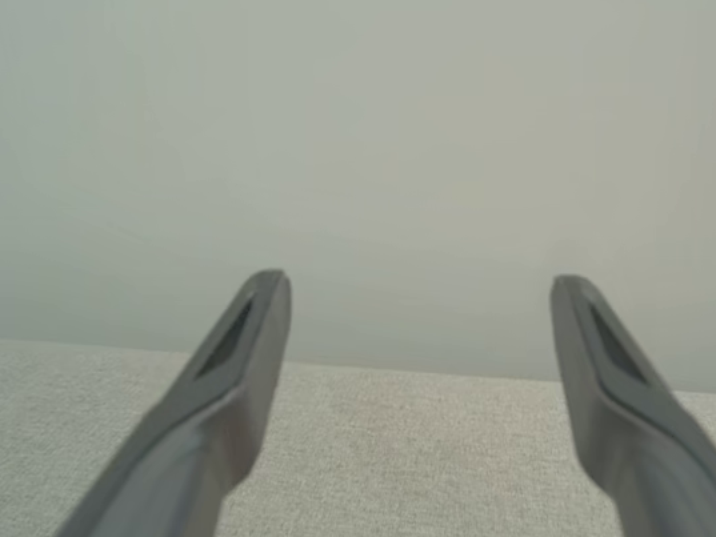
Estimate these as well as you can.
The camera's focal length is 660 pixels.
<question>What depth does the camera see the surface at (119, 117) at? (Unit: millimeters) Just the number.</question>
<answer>677</answer>
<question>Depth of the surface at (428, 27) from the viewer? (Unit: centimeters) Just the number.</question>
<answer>56.2</answer>
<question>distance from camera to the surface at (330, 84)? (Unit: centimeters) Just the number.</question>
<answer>60.6</answer>
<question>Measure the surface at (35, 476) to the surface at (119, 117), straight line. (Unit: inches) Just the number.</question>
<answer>16.3</answer>
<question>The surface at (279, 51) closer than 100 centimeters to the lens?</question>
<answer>yes</answer>
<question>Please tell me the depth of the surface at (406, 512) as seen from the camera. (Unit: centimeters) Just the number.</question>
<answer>34.2</answer>
